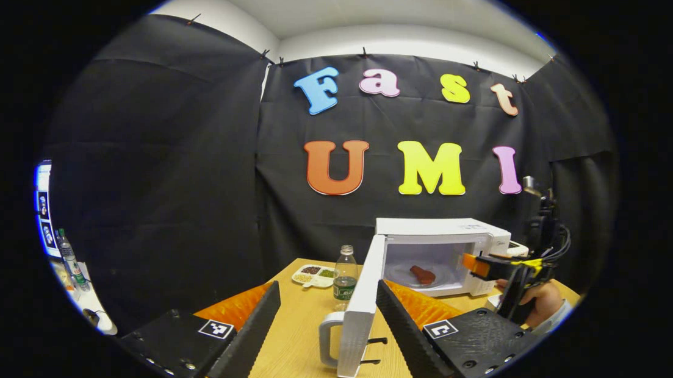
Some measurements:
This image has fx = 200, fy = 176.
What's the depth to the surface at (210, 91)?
60.1 centimetres.
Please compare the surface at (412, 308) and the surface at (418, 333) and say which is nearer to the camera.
The surface at (418, 333).
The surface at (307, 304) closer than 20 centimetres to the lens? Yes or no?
No.
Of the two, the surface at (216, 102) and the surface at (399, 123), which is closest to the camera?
The surface at (216, 102).
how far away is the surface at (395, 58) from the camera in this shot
88.3 centimetres.
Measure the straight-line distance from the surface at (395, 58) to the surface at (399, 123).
52.9 centimetres.
